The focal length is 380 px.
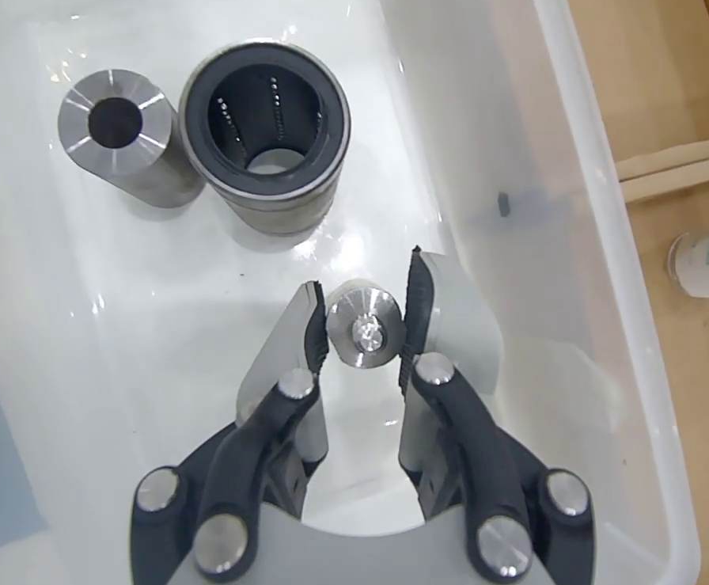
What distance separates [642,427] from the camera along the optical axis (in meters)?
0.104

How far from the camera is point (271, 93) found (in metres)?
0.132

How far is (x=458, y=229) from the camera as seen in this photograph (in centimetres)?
18.8

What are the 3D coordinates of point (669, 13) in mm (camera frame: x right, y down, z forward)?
(195, -174, 205)

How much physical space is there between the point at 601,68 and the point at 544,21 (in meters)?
0.147

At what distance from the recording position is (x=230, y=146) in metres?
0.146

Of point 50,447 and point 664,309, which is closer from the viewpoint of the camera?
point 50,447

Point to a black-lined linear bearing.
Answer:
[265, 134]

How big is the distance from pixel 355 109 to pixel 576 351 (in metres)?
0.152

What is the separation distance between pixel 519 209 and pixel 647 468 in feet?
0.303

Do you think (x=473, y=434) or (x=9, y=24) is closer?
(x=473, y=434)

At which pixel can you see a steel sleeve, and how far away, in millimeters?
(118, 138), 138 millimeters

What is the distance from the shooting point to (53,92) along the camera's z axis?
17.6 cm

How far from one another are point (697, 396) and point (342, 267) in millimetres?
231

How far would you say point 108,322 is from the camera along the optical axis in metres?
0.181

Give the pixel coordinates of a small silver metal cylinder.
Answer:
(366,333)

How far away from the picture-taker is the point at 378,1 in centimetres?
18.9

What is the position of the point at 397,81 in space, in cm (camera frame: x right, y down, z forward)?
(2.1, -10.9, 19.2)

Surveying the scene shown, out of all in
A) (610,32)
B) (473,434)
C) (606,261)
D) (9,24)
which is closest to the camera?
(473,434)

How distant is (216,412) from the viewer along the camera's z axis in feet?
0.614
